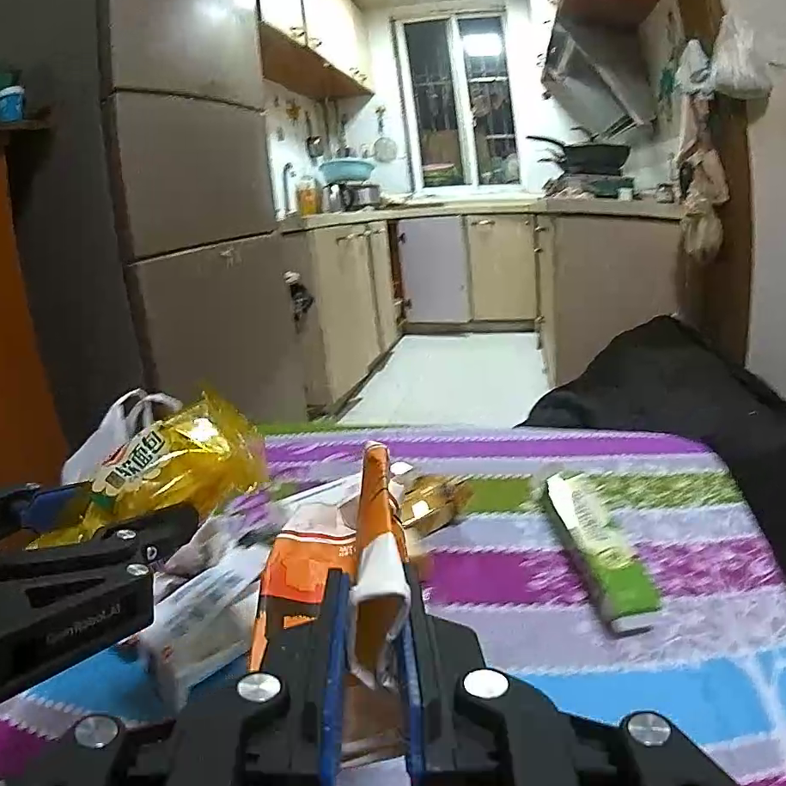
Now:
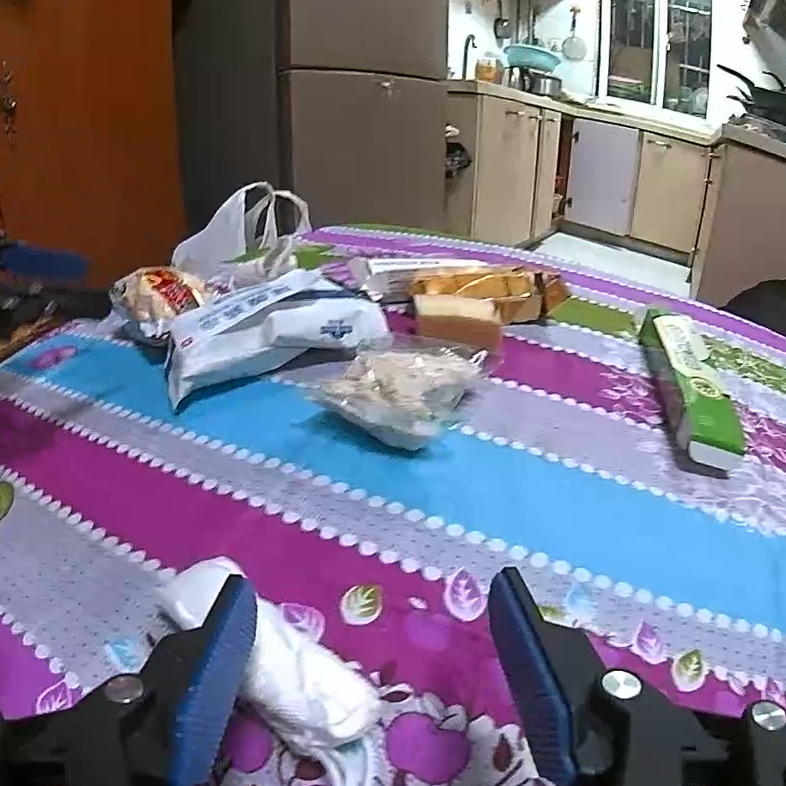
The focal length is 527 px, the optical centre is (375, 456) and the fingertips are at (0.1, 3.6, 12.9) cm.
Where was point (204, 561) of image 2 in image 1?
out of view
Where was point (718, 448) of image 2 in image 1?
[641, 614]
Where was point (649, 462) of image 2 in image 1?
[587, 643]
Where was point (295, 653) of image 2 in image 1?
out of view
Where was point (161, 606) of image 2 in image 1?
out of view
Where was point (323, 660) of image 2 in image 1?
out of view
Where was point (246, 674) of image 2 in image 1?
out of view
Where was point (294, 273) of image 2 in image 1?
[232, 552]
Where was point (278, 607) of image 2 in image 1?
out of view
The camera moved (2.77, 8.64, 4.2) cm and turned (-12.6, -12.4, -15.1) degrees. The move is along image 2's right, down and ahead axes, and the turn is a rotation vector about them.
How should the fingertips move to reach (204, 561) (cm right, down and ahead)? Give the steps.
Match in image 1: out of view, so can't triangulate
Estimated depth ≈ 17.2 cm
Right of the camera ≈ -5.9 cm
Down from the camera ≈ 3.6 cm
From the fingertips = (right, down, depth) − fingertips = (-5.9, 3.6, 17.2) − (0.1, 3.6, 12.9) = (-6.0, 0.0, 4.3) cm
Between the fingers? no
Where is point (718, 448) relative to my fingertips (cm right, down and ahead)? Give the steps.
Match in image 1: (641, 614)
Lens distortion: too large to triangulate
Estimated depth ≈ 21.8 cm
Right of the camera ≈ 16.8 cm
Down from the camera ≈ -0.4 cm
From the fingertips = (right, down, depth) − fingertips = (16.8, -0.4, 21.8) − (0.1, 3.6, 12.9) = (16.7, -4.0, 8.9) cm
Between the fingers? no
